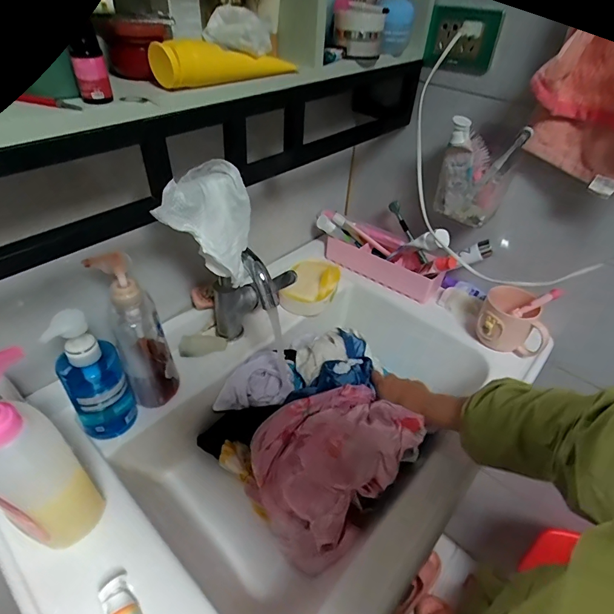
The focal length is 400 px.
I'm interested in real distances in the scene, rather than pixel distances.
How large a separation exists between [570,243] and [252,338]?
0.533 metres

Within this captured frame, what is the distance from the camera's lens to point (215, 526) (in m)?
0.585

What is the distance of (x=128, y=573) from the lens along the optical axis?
41.9 cm

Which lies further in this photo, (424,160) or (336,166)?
(336,166)

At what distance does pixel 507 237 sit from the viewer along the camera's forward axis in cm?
68.0

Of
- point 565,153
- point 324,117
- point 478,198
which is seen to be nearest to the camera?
point 565,153

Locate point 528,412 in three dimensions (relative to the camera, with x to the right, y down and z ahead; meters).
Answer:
(0.235, 0.111, 0.422)

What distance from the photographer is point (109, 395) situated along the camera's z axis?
1.649ft

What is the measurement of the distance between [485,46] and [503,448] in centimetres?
50.4

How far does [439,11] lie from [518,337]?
0.494 m

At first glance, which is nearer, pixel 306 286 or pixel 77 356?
pixel 77 356

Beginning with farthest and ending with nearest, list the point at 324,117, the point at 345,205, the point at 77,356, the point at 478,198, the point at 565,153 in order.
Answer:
the point at 345,205 → the point at 324,117 → the point at 478,198 → the point at 565,153 → the point at 77,356

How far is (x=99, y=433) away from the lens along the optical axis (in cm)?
52.3

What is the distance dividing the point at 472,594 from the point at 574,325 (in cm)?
85.2

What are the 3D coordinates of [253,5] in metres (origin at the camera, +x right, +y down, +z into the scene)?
(-0.061, -0.344, 0.456)

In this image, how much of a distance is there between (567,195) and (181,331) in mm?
622

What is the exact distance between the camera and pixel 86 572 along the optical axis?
418mm

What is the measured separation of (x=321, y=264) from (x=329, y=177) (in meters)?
0.181

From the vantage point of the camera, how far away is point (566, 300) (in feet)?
2.105

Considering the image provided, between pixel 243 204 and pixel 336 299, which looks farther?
pixel 336 299

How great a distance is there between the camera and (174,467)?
614 mm

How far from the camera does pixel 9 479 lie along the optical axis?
344mm

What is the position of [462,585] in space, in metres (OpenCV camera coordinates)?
(0.432, 0.774, 1.109)
